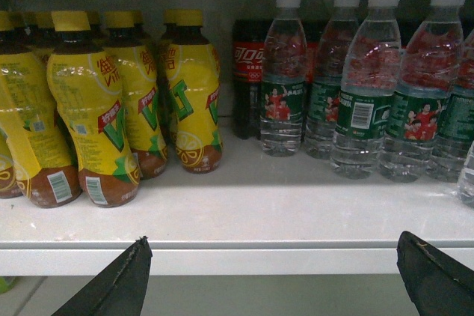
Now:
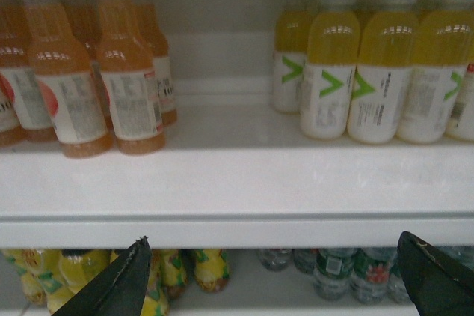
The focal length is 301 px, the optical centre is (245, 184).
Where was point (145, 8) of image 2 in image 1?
out of view
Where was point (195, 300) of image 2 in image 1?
[180, 178]
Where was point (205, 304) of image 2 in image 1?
[192, 181]
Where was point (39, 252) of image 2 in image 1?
out of view
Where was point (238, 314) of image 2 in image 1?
[236, 190]
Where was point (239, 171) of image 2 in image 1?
out of view
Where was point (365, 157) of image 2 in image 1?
out of view
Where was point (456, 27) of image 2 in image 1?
out of view
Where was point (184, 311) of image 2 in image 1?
[164, 186]
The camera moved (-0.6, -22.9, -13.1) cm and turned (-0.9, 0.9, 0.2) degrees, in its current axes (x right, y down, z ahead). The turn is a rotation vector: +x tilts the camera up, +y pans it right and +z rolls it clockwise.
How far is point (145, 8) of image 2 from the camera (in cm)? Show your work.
In image 1: out of view, so can't triangulate
Depth ≈ 40.9 cm
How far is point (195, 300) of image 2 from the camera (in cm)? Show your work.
In image 1: (180, 178)
Lens distortion: small
Without the rotation = (180, 178) rotated by (0.9, -0.9, -0.2) degrees = (175, 173)
Shift in y = 173 - 300 = -127 px
Pixels from centre = 173 - 184 = -11 px
Depth = (focal length * move down - pixels from centre * move ahead) / shift = (301 * (-22.9) - (-11) * (-13.1)) / (-127) = (-6892.9 - 144.1) / (-127) = -7037 / (-127) = 55.4 cm
